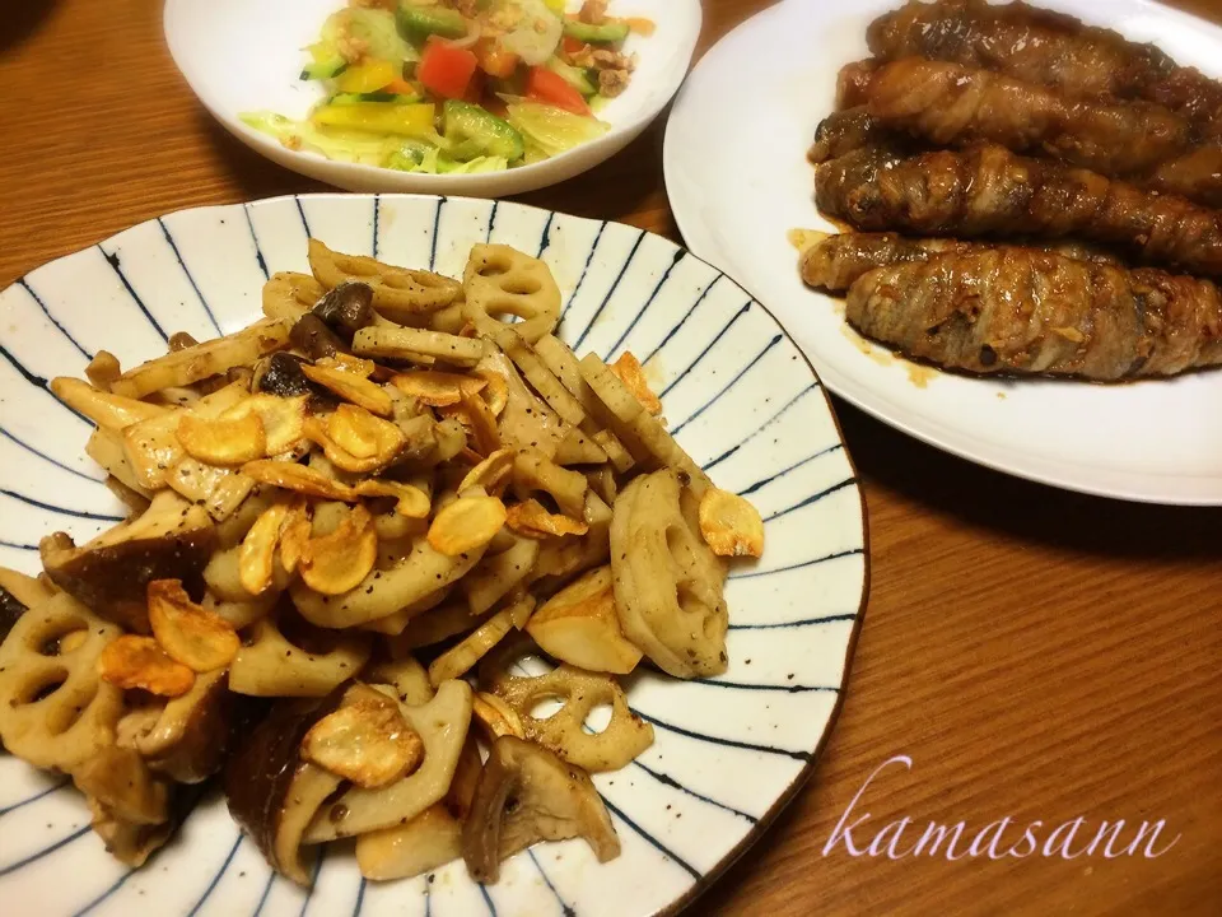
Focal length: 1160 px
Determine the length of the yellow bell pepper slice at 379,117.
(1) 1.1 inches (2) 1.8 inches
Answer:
(2)
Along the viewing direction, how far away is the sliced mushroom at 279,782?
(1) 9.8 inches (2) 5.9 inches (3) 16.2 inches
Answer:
(1)
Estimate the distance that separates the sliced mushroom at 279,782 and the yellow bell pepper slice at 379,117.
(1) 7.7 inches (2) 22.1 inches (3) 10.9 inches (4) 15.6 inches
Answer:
(3)
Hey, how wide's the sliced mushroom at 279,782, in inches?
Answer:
1.0 inches
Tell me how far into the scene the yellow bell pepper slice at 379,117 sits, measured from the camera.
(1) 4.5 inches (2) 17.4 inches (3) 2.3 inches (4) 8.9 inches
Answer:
(2)
